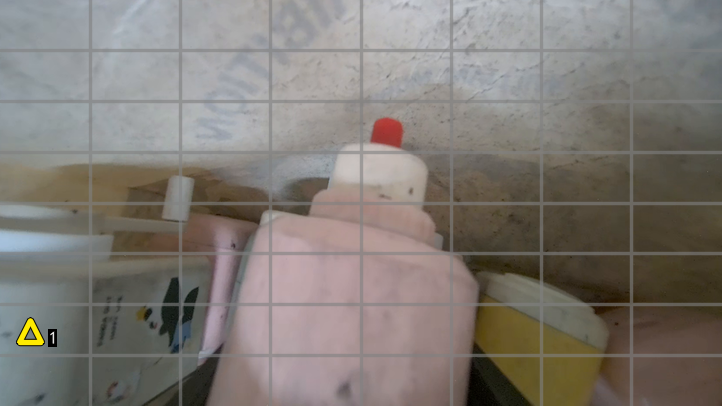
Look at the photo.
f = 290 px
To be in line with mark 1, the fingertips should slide 7.8 cm left.
